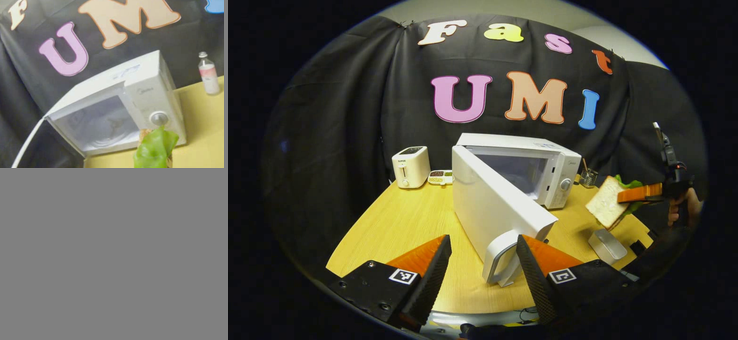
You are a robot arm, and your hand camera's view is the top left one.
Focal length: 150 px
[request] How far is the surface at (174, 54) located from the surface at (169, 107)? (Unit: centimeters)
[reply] 39.1 cm
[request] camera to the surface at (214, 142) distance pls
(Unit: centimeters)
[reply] 29.8 cm
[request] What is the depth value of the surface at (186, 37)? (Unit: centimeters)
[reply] 56.7 cm
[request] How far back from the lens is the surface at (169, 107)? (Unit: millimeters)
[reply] 322 mm
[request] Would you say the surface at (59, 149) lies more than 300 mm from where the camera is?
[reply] yes
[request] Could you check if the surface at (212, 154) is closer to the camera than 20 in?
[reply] yes
